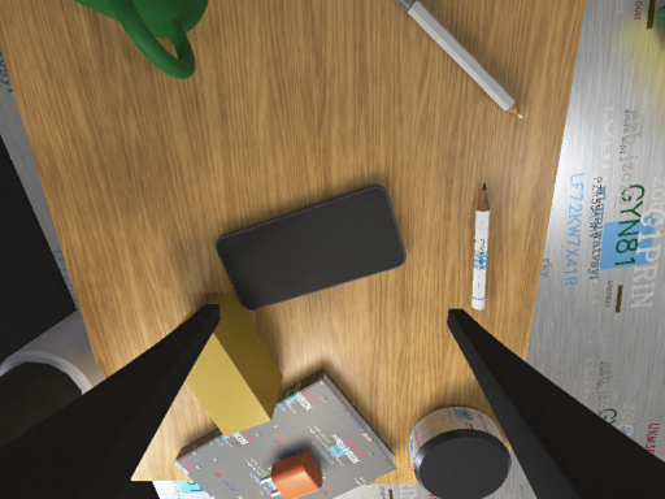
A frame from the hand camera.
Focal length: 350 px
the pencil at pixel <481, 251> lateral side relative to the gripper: Right.
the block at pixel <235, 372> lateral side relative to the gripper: Left.
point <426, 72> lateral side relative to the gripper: Right.
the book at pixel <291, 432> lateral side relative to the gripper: Left.
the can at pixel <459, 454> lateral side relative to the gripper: Right.
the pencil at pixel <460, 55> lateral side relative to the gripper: Right.
